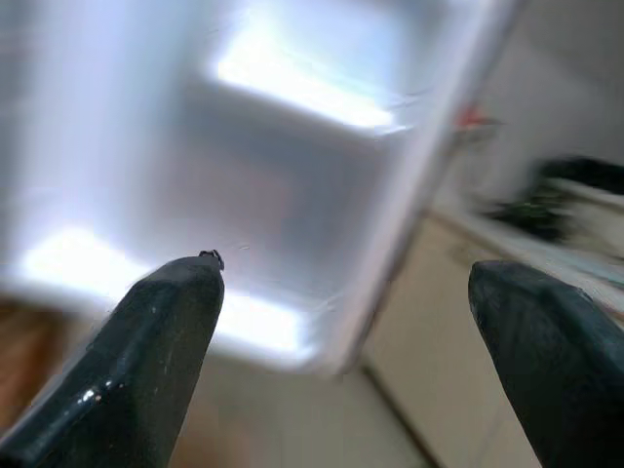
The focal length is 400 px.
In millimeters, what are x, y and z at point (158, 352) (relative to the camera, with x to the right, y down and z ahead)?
(-26, 19, 64)

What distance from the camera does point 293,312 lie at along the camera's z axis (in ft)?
1.516

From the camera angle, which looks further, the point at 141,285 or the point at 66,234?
the point at 66,234

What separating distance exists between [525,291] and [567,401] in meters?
0.020

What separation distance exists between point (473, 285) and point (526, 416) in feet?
0.107

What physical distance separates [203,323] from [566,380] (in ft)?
0.228

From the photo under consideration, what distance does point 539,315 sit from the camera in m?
0.073

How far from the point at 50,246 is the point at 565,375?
18.84 inches

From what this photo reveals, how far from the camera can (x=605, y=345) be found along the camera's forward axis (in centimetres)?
6.1

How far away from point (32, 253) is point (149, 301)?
43.5cm

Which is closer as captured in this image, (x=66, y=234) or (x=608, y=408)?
(x=608, y=408)

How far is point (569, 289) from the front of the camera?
76mm

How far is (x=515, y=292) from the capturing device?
8.1 centimetres

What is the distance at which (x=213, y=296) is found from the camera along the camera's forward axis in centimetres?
9.1

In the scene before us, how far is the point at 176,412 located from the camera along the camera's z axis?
7.5 centimetres

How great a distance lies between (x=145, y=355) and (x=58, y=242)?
440 mm

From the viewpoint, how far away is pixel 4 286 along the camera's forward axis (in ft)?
1.331

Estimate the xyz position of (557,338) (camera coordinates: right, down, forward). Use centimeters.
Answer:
(4.1, 1.7, 6.8)

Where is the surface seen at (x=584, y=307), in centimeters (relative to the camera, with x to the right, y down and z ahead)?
(4.7, 1.2, 7.0)

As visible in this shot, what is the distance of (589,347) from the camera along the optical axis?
62mm
